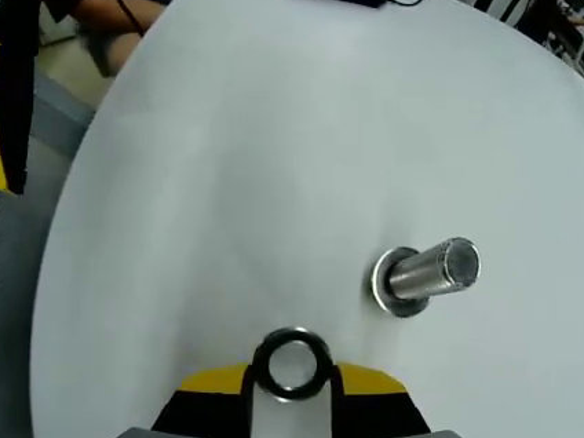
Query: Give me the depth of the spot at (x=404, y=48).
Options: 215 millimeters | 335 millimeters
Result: 215 millimeters
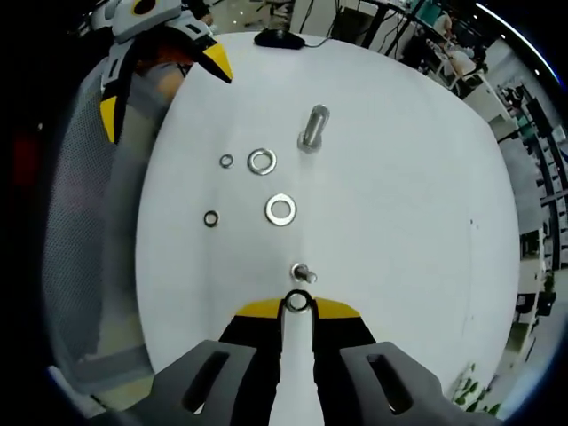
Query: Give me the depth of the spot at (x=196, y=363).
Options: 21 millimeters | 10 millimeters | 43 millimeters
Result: 43 millimeters
